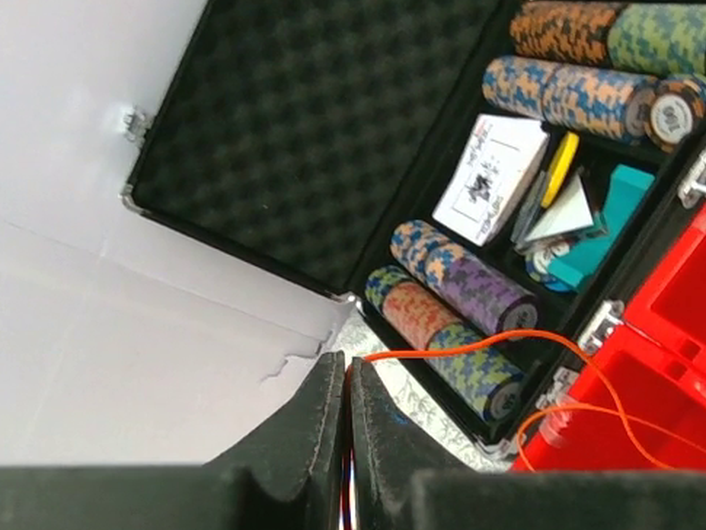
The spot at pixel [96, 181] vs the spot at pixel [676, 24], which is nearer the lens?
The spot at pixel [676, 24]

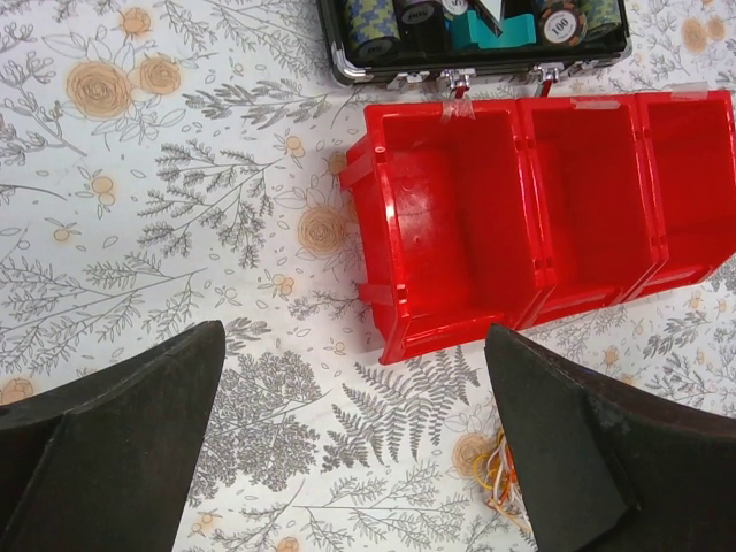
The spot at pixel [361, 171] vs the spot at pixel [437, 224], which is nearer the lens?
The spot at pixel [361, 171]

